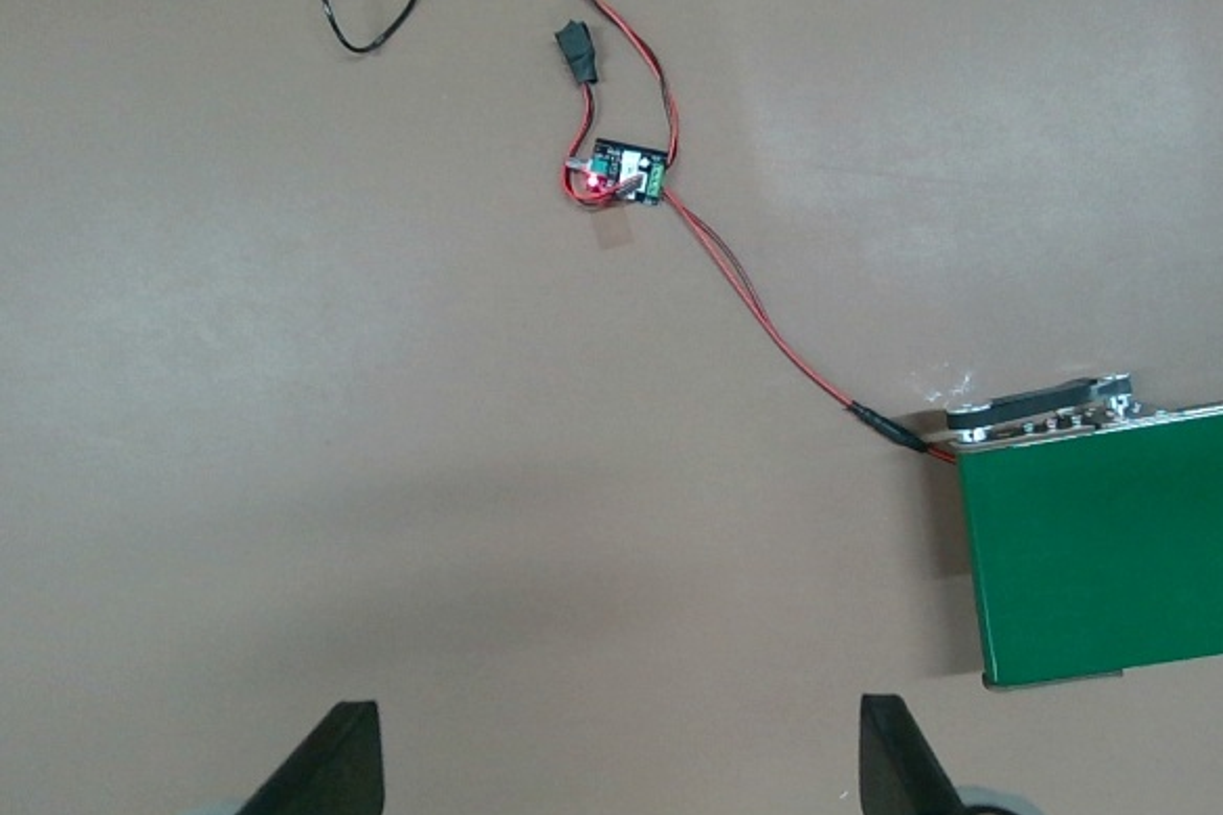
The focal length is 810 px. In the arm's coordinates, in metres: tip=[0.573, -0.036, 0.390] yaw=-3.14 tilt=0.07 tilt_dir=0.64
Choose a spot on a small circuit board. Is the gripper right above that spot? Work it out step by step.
Small circuit board: at (616, 164)
Spot straight below the gripper: (695, 424)
Gap right in the image: about -0.050 m
Gap up in the image: about 0.173 m
Image right, in the arm's axes = (cos(yaw), sin(yaw)) = (cos(-3.14), sin(-3.14)) = (-1.000, -0.002)
Image up, in the arm's axes = (-sin(yaw), cos(yaw)) = (0.002, -1.000)
Move = gap right * image right + gap up * image up = -0.050 * (-1.000, -0.002) + 0.173 * (0.002, -1.000) = (0.050, -0.173) m
Goal = tip + move = (0.573, -0.036) + (0.050, -0.173) = (0.623, -0.209) m
Distance to move = sqrt(0.050^2 + (-0.173)^2) = 0.180 m
Lined up (within 0.02 m)? 0.180 >= 0.02, so no
